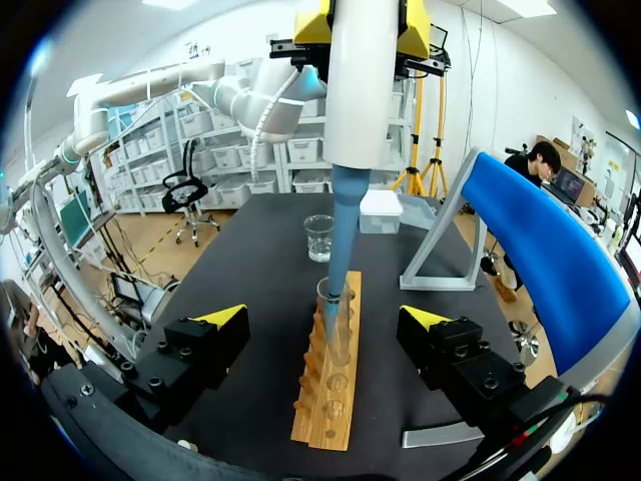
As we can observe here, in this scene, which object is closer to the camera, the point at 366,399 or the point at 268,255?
the point at 366,399

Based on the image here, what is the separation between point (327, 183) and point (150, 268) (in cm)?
194.4

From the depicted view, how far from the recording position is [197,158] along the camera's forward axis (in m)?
1.852

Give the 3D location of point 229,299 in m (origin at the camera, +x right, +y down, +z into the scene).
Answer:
(-0.185, 0.127, 0.370)

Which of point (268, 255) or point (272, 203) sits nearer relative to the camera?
point (268, 255)

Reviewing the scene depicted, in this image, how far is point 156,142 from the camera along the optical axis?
1774mm

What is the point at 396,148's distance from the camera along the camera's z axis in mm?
2041

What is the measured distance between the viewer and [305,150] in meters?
1.754

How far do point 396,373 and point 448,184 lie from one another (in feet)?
8.354

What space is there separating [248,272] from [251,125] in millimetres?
295

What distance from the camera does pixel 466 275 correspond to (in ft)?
1.250

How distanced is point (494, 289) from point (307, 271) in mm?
1578

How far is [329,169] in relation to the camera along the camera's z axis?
2.169 m

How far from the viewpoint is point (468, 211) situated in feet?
6.839

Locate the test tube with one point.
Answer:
(339, 331)

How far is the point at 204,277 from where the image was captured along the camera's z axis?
0.418 meters

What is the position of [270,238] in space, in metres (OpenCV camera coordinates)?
(-0.137, 0.013, 0.530)

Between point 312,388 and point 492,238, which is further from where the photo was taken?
point 492,238
